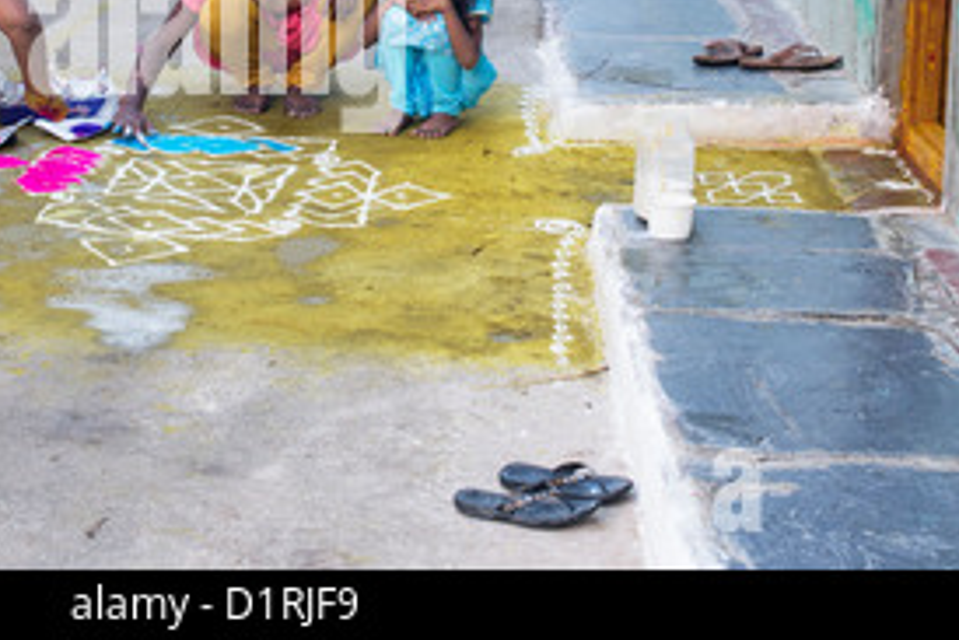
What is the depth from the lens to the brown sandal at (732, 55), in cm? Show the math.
Opposite edges: (692, 55), (762, 55)
Real size parallel to the image plane: about 21.1 cm
Apparent size = 762 - 692 = 70 px
Focal length: about 2000 px
Depth = focal length * real size / apparent size = 2000 * 21.1 / 70 = 602.9 cm
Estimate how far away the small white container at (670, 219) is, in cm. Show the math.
Opposite edges: (672, 192), (672, 242)
Real size parallel to the image plane: about 10.4 cm
Apparent size = 242 - 192 = 50 px
Depth = focal length * real size / apparent size = 2000 * 10.4 / 50 = 416.0 cm
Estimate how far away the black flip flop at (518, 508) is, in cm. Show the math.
Opposite edges: (452, 499), (598, 510)
Real size parallel to the image plane: about 22.7 cm
Apparent size = sqrt((598 - 452)^2 + (510 - 499)^2) = 146 px
Depth = focal length * real size / apparent size = 2000 * 22.7 / 146 = 311.0 cm
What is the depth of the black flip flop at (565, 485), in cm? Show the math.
Opposite edges: (498, 472), (633, 489)
Real size parallel to the image plane: about 21.8 cm
Apparent size = sqrt((633 - 498)^2 + (489 - 472)^2) = 136 px
Depth = focal length * real size / apparent size = 2000 * 21.8 / 136 = 320.6 cm
